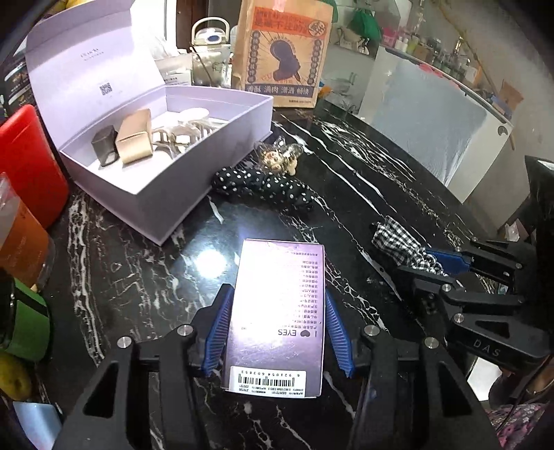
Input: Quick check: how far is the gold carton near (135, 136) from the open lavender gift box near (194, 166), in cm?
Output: 12.0 centimeters.
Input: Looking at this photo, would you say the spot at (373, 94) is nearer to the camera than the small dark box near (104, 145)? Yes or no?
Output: No.
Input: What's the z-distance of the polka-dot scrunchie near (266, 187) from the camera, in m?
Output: 0.187 meters.
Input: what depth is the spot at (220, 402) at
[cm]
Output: 10.3 centimeters.
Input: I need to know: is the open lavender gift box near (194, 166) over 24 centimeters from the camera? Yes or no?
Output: No.
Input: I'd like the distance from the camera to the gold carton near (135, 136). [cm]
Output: 19.5 centimeters.
